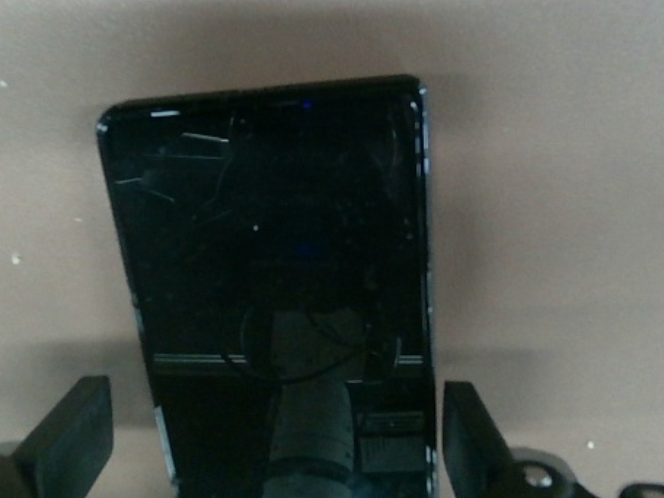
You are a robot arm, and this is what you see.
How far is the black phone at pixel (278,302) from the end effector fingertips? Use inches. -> Close to 2.1 inches.
